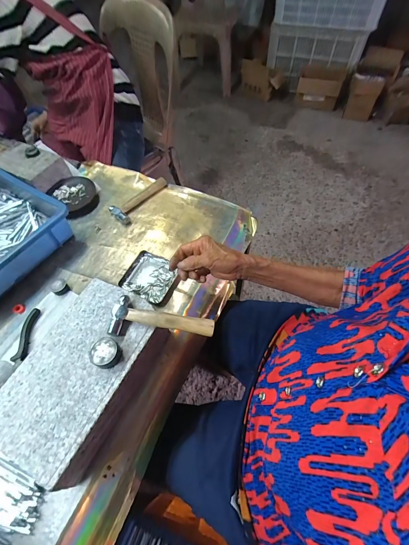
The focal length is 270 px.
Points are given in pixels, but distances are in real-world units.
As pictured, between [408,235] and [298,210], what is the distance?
50.1 cm

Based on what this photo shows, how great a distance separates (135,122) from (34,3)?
0.395m

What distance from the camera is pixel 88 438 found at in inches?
13.27

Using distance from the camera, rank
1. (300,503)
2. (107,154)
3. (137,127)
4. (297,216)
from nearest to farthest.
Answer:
(300,503), (107,154), (137,127), (297,216)

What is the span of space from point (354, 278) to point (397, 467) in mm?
273

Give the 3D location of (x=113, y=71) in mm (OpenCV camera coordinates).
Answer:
(-302, -667, 890)

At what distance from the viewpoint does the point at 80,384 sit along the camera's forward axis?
360 mm

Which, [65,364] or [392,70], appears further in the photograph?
[392,70]

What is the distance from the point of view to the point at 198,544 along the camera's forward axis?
512 mm

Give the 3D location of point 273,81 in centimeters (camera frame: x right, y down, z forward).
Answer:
(51.6, -143.4, 201.2)

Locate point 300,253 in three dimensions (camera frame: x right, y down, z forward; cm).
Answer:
(43.6, -8.6, 121.6)

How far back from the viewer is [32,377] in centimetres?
36.7

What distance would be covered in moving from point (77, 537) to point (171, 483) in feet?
0.462

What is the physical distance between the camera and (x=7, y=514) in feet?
1.122

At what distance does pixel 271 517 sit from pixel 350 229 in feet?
3.979

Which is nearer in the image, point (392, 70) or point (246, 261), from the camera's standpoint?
point (246, 261)

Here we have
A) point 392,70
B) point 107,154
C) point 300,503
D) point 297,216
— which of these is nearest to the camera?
point 300,503

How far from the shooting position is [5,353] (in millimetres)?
464

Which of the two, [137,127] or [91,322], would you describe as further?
[137,127]

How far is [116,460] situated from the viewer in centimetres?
38.6

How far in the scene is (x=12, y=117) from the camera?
38.45 inches

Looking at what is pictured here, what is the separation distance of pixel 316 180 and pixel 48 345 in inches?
57.91

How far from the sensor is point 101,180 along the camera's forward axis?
0.711 metres
